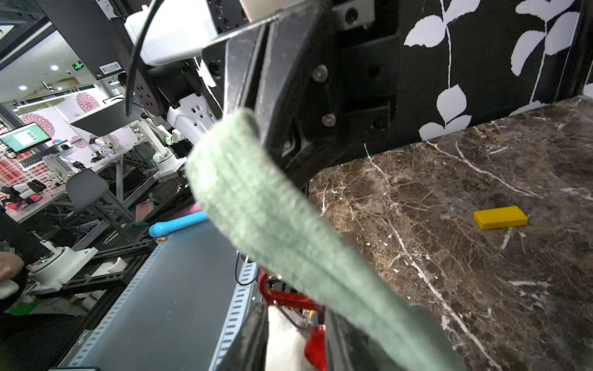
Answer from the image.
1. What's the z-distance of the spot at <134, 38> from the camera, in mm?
272mm
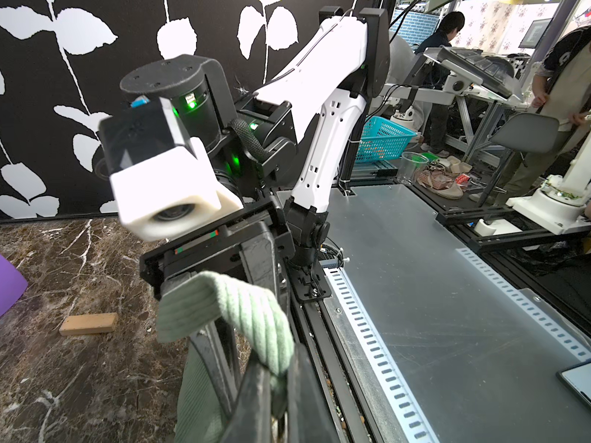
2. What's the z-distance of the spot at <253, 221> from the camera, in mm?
161mm
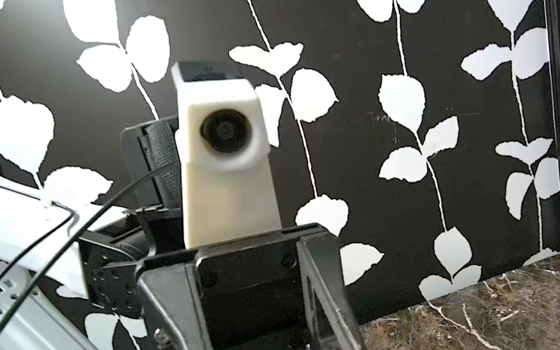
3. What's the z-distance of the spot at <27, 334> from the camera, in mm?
418mm
